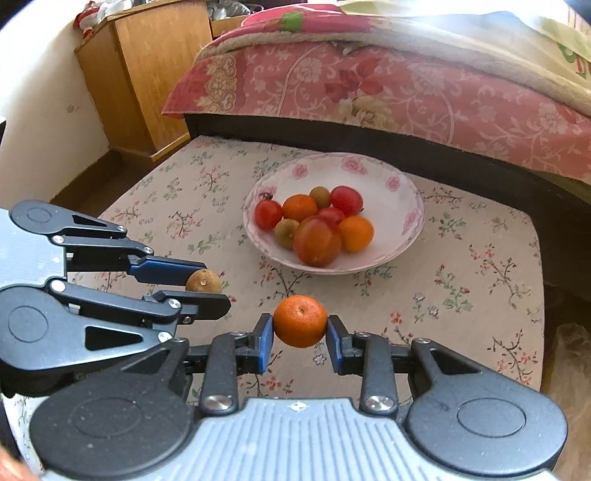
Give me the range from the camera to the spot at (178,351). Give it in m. 0.081 metres
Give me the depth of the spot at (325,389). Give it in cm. 18.7 centimetres
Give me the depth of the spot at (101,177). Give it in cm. 97.8 centimetres
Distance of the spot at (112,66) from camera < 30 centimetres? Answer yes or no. no
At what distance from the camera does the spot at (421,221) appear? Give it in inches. 9.1 inches
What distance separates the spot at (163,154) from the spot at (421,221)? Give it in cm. 85.3 centimetres
